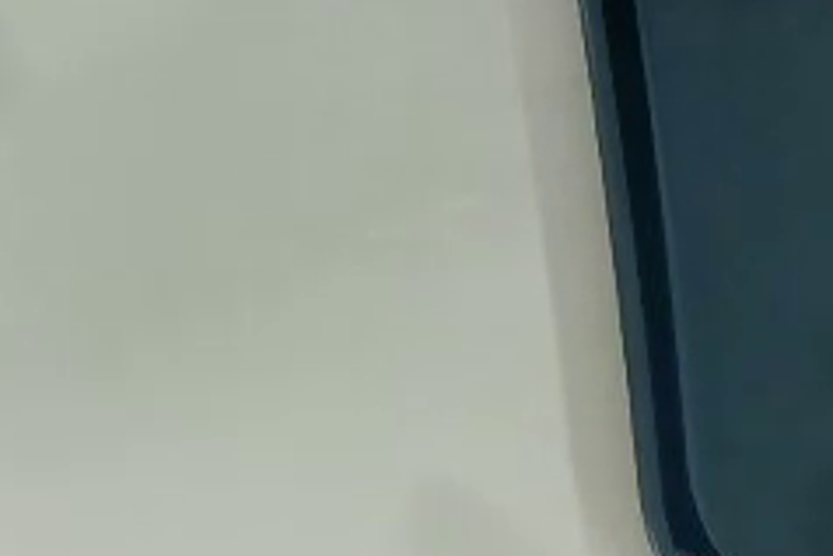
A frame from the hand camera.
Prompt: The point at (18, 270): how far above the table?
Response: 0.0 in

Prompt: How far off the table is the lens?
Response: 11.0 in

